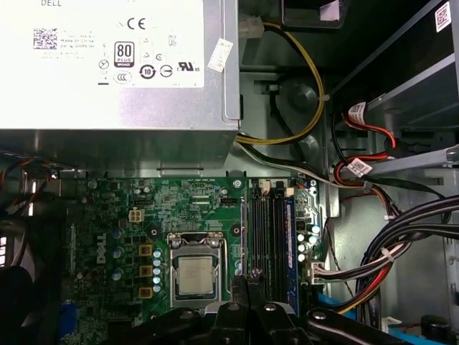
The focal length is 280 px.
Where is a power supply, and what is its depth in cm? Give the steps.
Location: (115, 65)
Edge pixels: (5, 84), (238, 84)
Apparent span = 238 - 5 = 233 px
Real span ~ 10.0 cm
Depth = focal length * real span / apparent span = 280 * 10.0 / 233 = 12.0 cm
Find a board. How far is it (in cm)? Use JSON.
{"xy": [194, 202], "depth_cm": 26.2}
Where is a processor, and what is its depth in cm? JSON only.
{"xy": [195, 276], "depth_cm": 25.1}
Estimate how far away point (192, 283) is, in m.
0.250
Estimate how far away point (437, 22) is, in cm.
15.4
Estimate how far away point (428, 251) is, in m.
0.294
